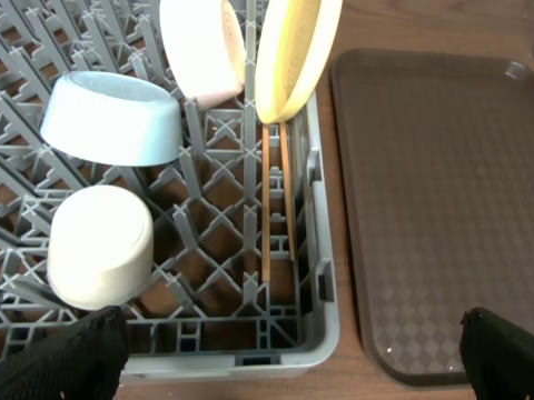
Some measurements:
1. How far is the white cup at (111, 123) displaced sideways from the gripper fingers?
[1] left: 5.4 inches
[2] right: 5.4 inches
[1]
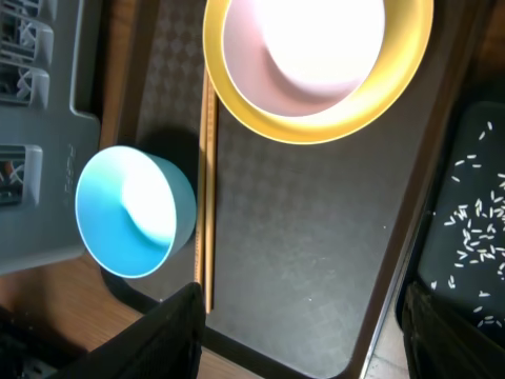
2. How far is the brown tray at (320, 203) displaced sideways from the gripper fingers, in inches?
right: 0.6 inches
